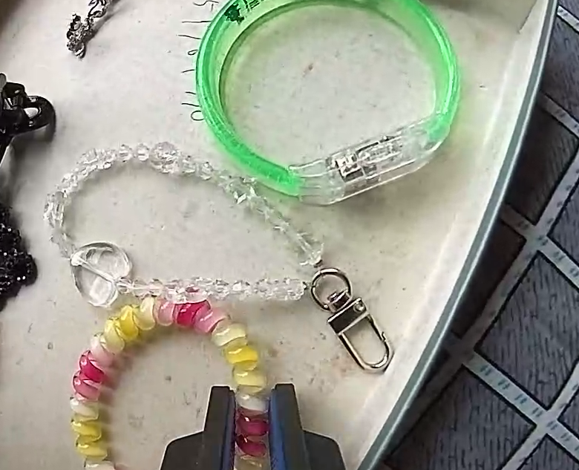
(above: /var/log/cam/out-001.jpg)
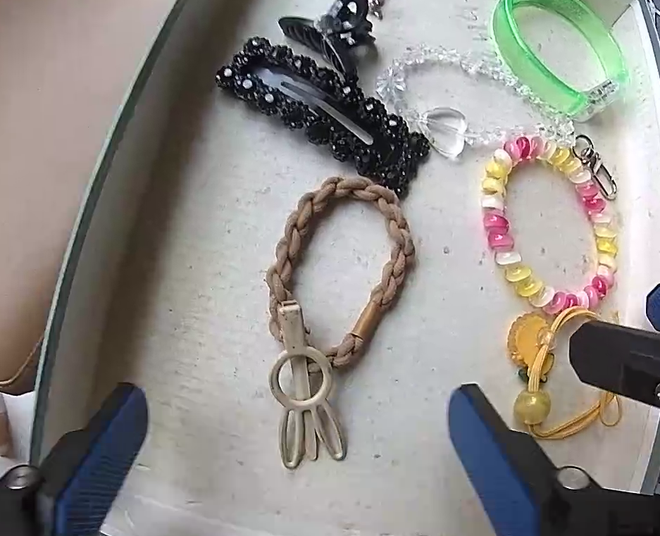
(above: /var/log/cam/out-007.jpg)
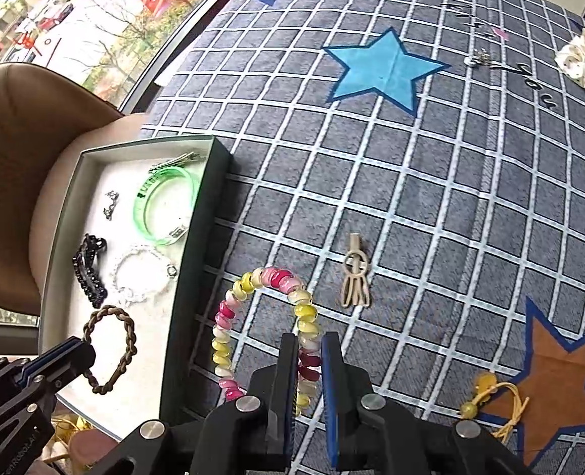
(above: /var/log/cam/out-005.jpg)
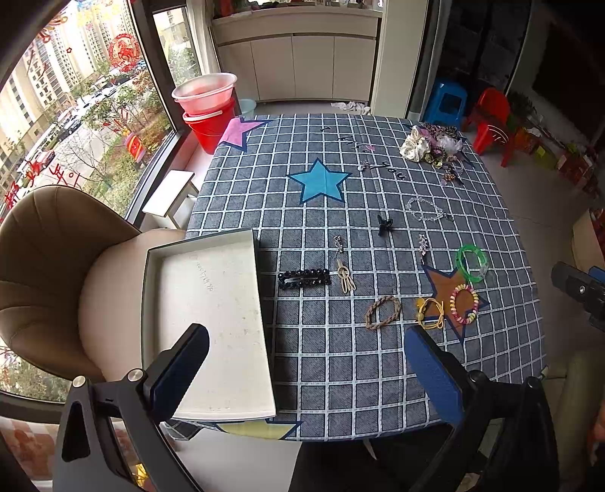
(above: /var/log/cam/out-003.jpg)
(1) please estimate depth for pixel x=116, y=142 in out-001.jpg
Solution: 139mm
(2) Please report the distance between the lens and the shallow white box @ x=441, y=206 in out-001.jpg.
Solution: 129mm
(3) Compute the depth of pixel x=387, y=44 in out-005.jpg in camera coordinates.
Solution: 284mm
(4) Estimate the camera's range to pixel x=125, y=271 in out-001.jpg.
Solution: 133mm
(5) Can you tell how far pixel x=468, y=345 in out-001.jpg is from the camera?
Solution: 126mm
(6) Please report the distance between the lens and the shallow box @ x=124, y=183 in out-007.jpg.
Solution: 124mm
